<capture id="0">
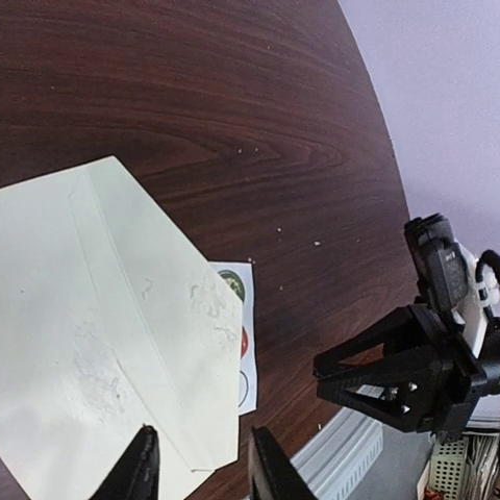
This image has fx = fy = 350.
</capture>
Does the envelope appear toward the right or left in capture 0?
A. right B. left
B
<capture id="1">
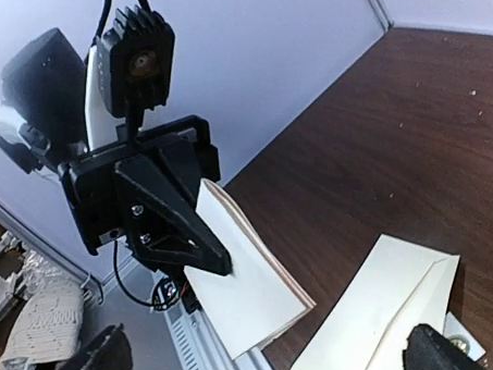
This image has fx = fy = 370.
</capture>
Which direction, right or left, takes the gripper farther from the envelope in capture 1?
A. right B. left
B
